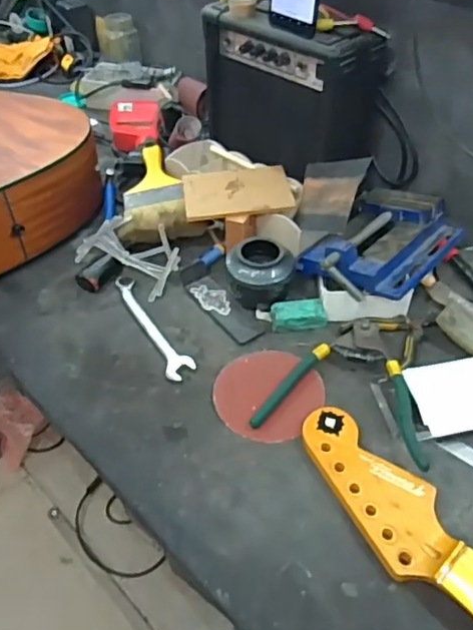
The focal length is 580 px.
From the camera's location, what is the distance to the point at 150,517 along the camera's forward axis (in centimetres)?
55.3

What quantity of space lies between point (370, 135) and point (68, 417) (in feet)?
1.917

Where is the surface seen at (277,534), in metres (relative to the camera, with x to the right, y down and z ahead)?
(0.037, 0.191, 0.525)

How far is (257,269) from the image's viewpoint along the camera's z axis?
2.323 feet

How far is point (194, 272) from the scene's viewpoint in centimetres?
76.3

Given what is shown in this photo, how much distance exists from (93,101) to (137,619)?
40.28 inches

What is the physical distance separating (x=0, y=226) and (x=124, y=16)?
2.063 feet

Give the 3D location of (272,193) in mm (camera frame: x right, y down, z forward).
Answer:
(50, -170, 790)

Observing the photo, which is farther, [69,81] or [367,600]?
[69,81]

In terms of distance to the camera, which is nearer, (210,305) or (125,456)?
(125,456)

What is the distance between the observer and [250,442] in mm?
594

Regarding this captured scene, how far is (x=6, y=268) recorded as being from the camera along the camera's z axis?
0.774 metres

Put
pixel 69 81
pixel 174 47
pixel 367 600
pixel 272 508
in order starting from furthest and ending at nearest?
pixel 69 81, pixel 174 47, pixel 272 508, pixel 367 600

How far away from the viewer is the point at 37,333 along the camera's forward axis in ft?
2.310

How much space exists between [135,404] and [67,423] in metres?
0.070

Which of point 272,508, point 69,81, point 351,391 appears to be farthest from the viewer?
point 69,81

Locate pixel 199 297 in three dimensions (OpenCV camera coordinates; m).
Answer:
(-0.046, -0.023, 0.736)

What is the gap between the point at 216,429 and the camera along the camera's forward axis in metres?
0.605

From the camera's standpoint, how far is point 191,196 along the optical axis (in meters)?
0.790

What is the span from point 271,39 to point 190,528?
1.962 ft

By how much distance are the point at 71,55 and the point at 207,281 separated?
0.755 meters

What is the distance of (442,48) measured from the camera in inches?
27.89

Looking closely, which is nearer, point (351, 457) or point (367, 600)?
point (367, 600)
